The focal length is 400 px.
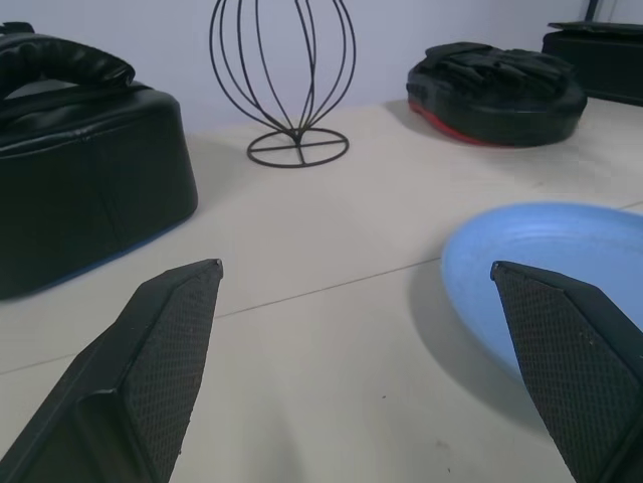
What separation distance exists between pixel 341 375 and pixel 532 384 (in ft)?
0.46

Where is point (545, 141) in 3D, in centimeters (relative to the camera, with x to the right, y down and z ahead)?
(26.0, -11.8, 45.5)

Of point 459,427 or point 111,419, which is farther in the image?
point 459,427

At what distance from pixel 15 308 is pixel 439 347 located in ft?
0.94

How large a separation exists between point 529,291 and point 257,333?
183 mm

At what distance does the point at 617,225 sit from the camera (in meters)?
0.28

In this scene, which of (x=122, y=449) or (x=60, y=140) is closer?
(x=122, y=449)

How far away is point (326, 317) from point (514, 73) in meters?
0.37

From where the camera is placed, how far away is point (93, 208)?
288 mm

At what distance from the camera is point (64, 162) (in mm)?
259

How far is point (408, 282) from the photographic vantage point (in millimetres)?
271

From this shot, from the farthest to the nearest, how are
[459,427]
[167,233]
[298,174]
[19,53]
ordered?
[298,174] → [167,233] → [19,53] → [459,427]

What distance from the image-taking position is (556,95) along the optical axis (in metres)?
0.45

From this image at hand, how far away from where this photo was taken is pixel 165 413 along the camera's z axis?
67 mm

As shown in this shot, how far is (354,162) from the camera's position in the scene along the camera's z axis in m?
0.44

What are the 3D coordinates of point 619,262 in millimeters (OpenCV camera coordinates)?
(208, 13, 273)

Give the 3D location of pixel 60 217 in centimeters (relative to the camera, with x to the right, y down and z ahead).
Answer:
(-18.2, -1.8, 27.3)

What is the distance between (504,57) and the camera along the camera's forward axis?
0.49 m

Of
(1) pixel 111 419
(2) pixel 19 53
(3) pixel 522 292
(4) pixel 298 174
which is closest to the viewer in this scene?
(1) pixel 111 419

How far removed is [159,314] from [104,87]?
0.30 m

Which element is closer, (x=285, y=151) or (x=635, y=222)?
(x=635, y=222)

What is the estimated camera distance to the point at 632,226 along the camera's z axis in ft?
0.90

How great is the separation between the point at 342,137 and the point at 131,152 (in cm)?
27.5
